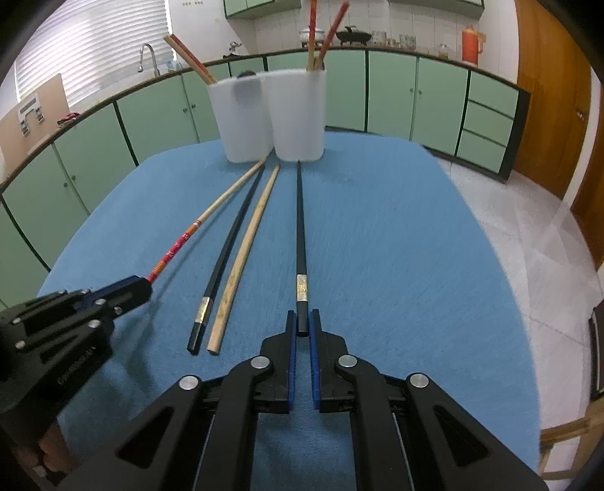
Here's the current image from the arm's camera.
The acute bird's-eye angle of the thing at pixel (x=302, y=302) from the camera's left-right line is 89 deg.
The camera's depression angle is 45 deg.
